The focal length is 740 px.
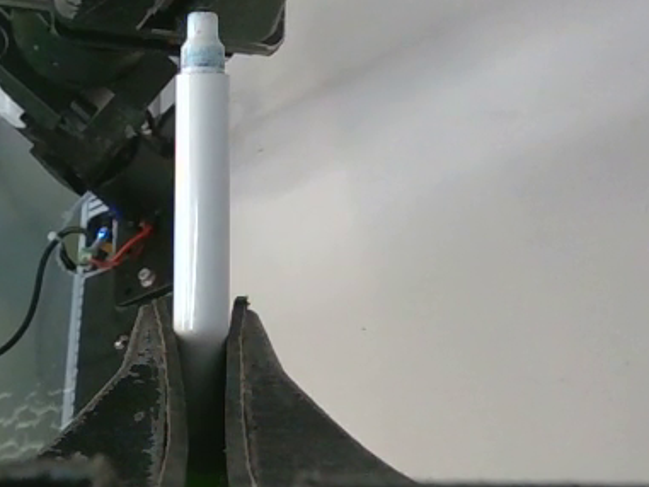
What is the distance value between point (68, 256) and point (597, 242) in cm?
41.8

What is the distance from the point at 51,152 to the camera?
488mm

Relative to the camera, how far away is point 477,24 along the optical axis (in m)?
0.569

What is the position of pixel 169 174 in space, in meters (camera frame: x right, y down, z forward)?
(-0.126, -0.056, 0.581)

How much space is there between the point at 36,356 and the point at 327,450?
54.5 centimetres

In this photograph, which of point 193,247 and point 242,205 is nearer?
point 193,247

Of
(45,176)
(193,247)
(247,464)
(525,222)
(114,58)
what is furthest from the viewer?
(45,176)

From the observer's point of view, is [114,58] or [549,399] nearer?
[114,58]

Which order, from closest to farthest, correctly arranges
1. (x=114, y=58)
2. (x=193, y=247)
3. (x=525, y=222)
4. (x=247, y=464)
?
1. (x=247, y=464)
2. (x=193, y=247)
3. (x=114, y=58)
4. (x=525, y=222)

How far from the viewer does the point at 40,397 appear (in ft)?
1.778

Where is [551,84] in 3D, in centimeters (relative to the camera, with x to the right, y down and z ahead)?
(14.6, -10.5, 50.9)

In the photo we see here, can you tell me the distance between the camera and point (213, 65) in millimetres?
116

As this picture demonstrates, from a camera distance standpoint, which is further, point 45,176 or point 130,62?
point 45,176

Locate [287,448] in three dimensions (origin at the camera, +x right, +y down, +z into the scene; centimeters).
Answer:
(-0.4, 2.2, 7.9)

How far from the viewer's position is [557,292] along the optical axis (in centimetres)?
42.6

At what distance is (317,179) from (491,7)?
0.185 metres

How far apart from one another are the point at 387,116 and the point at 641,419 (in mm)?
276

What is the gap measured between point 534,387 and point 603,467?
5.1cm

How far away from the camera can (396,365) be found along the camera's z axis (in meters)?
0.440

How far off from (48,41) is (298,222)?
304mm

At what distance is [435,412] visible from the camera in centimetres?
41.5

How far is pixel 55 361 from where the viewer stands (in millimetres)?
555

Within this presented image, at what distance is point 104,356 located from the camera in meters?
0.536
